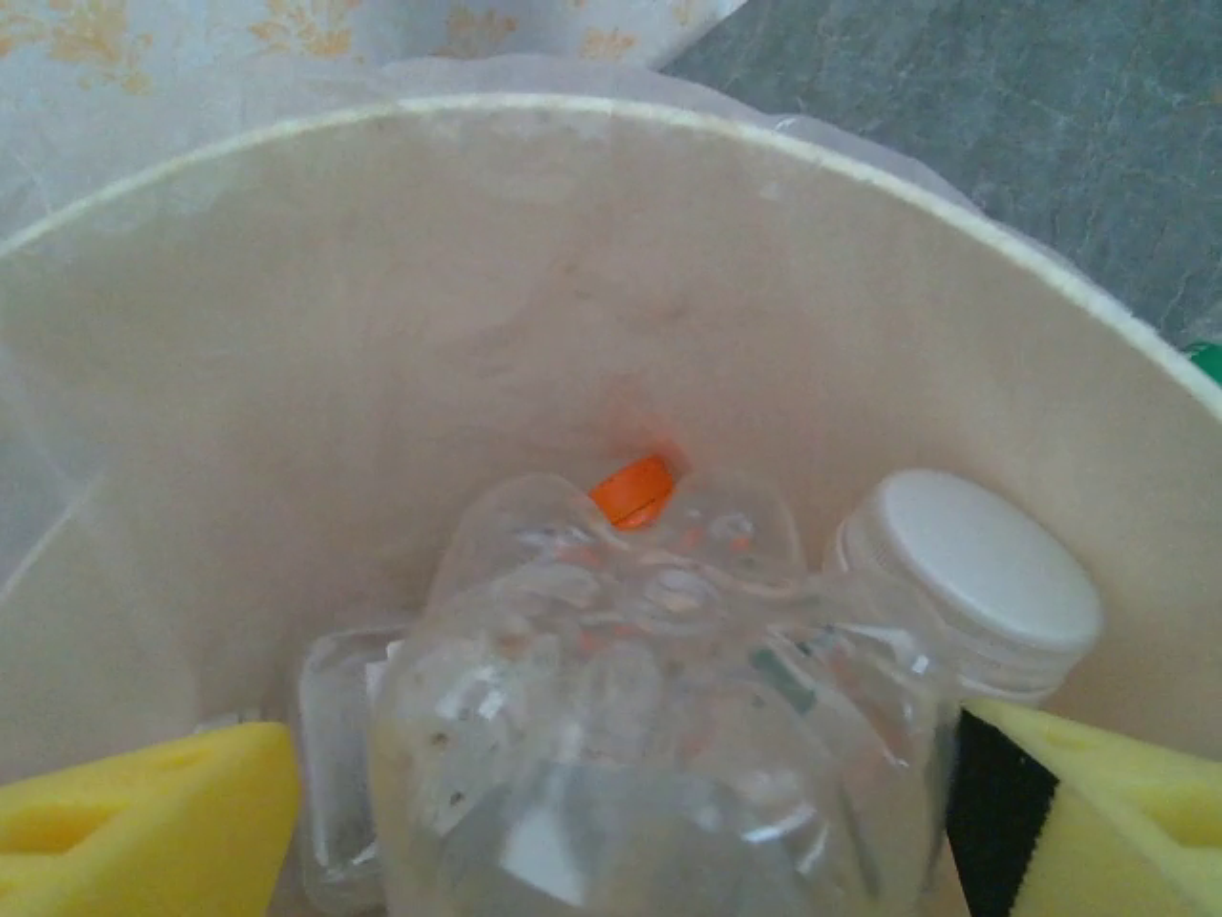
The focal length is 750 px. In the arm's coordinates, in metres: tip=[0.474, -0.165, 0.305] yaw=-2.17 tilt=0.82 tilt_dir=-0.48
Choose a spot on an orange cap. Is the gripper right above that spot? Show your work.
Orange cap: at (634, 493)
Going straight down, the gripper lands at: (611, 738)
Gap right in the picture ~ -0.008 m, after correcting for the viewing angle (in raw pixels, the point is right of the landing spot)
Gap up in the picture ~ 0.068 m
Picture right, in the arm's axes = (cos(yaw), sin(yaw)) = (cos(-2.17), sin(-2.17)) = (-0.564, -0.826)
Picture up, in the arm's axes = (-sin(yaw), cos(yaw)) = (0.826, -0.564)
Move = gap right * picture right + gap up * picture up = -0.008 * (-0.564, -0.826) + 0.068 * (0.826, -0.564) = (0.061, -0.032) m
Target = tip + move = (0.474, -0.165) + (0.061, -0.032) = (0.535, -0.197) m
Length of the move = sqrt(0.061**2 + (-0.032)**2) = 0.069 m
Lined up (within 0.02 m)? 0.069 >= 0.02, so no
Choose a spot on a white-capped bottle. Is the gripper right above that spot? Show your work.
White-capped bottle: at (974, 574)
Going straight down, the gripper lands at: (611, 738)
Gap right in the picture ~ 0.051 m
Gap up in the picture ~ 0.021 m
Picture right, in the arm's axes = (cos(yaw), sin(yaw)) = (cos(-2.17), sin(-2.17)) = (-0.564, -0.826)
Picture up, in the arm's axes = (-sin(yaw), cos(yaw)) = (0.826, -0.564)
Move = gap right * picture right + gap up * picture up = 0.051 * (-0.564, -0.826) + 0.021 * (0.826, -0.564) = (-0.011, -0.054) m
Target = tip + move = (0.474, -0.165) + (-0.011, -0.054) = (0.463, -0.219) m
Length of the move = sqrt((-0.011)**2 + (-0.054)**2) = 0.055 m
Lined up (within 0.02 m)? 0.055 >= 0.02, so no
